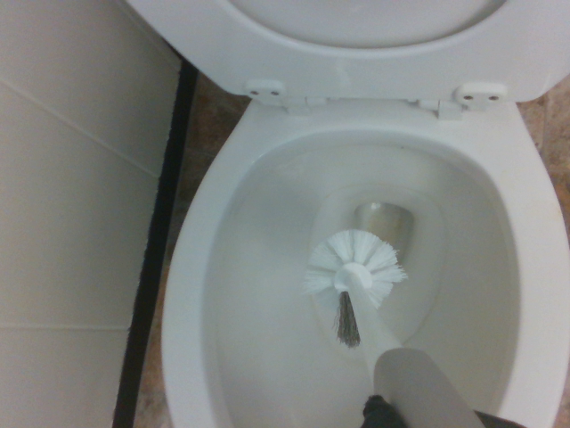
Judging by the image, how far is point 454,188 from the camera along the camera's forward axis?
0.554 metres

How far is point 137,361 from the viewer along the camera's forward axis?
0.858 meters

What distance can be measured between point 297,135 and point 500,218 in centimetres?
19.8

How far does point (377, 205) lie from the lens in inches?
27.54

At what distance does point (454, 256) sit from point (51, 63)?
20.74 inches

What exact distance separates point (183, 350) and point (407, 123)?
0.956 feet

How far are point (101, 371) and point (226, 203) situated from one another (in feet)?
1.387

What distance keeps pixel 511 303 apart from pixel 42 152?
53.9 cm

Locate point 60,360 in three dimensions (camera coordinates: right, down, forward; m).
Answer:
(-0.294, 0.198, 0.709)

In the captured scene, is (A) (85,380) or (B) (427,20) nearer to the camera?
(B) (427,20)

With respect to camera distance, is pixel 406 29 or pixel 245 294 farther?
pixel 245 294

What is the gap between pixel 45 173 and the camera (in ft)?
2.158

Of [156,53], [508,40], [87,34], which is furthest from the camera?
[156,53]

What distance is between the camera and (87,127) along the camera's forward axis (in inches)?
28.52

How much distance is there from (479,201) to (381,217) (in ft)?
0.653

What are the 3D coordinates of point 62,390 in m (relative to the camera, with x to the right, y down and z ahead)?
(-0.296, 0.242, 0.723)

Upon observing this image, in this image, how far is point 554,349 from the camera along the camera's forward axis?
16.59 inches

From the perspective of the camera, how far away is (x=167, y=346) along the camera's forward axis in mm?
495

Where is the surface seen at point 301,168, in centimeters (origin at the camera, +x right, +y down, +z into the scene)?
(1.6, -4.2, 56.2)

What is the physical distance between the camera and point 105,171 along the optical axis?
2.501 feet

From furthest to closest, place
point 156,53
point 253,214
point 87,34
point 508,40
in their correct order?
point 156,53 → point 87,34 → point 253,214 → point 508,40

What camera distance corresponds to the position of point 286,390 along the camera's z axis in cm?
56.2

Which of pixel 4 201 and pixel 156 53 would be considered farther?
pixel 156 53
